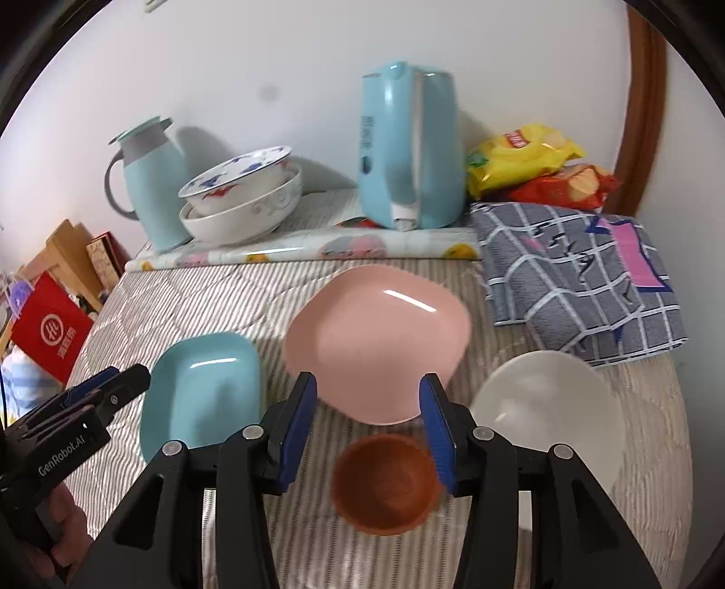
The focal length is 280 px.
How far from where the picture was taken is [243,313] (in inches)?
11.69

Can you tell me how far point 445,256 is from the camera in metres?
0.30

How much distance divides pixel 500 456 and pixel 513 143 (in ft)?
1.31

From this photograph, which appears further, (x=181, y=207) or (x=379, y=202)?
(x=181, y=207)

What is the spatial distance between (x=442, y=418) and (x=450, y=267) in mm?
246

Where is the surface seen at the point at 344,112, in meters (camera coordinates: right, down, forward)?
(-0.037, -0.307, 0.357)

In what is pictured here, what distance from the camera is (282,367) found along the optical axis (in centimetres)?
24.9

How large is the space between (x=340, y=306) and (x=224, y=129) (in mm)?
395

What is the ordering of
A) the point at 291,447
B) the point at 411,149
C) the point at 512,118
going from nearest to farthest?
the point at 291,447, the point at 411,149, the point at 512,118

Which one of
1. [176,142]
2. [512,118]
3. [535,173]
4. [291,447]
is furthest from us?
[176,142]

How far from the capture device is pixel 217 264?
352 mm

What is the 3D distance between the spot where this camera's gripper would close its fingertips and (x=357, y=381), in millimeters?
108

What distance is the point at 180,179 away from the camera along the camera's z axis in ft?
1.18

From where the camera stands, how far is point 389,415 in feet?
0.69

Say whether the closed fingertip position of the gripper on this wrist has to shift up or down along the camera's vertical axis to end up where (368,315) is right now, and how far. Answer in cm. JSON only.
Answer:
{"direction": "up", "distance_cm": 3.0}

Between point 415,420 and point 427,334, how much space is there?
8.2cm

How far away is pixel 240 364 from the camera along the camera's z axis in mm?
234

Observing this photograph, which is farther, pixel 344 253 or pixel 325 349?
pixel 344 253

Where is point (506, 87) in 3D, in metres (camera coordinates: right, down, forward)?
(0.214, -0.342, 0.288)

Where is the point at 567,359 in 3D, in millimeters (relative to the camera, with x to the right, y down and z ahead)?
(142, 36, 159)

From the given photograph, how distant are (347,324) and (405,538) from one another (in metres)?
0.20

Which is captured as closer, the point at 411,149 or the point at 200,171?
the point at 411,149

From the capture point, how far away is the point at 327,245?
0.32m

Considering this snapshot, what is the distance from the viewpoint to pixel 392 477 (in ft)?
0.57

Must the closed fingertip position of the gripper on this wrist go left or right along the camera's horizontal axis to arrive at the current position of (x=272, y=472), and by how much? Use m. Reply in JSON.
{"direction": "left", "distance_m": 0.026}

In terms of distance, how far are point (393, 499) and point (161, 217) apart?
0.51m

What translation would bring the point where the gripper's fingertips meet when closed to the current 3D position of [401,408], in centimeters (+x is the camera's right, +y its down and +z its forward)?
(2.6, 4.4, 8.5)
